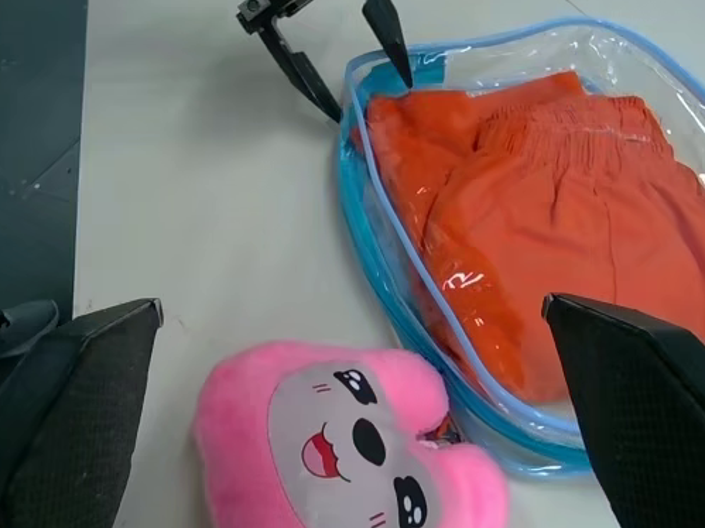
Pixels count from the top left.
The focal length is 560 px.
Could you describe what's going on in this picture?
A clear bag with blue edging, holding orange clothing with an elastic waistband, lies on a pale surface beside a pink plush toy with a smiling face. Dark gripper fingers reach in from the lower left and right, and another black gripper is visible at the top.
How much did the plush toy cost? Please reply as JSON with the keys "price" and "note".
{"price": null, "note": "The price can't be told from the photo."}
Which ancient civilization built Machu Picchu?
The Inca
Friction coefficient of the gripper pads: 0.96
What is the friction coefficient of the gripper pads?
0.96
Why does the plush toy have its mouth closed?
It doesn't; its mouth is open.
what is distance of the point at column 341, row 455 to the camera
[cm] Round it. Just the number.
16
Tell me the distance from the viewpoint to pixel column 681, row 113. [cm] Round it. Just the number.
32
